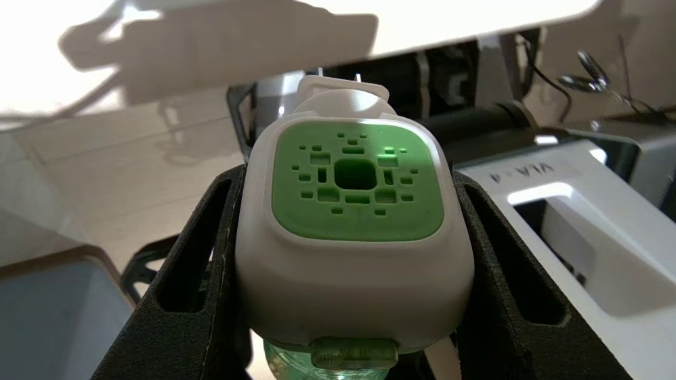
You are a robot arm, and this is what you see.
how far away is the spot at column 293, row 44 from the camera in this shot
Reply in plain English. Close to 22.0 centimeters.
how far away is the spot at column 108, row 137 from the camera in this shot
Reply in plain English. Close to 106.3 centimeters.
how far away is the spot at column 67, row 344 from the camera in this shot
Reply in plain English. Close to 103.0 centimeters.
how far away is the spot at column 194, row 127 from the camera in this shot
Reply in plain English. Close to 109.4 centimeters.
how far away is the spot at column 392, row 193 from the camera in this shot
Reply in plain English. Close to 8.7 centimeters.
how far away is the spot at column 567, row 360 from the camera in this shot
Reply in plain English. Close to 6.7 centimeters.
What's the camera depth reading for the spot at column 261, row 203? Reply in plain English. The camera is 8.3 centimeters from the spot at column 261, row 203.
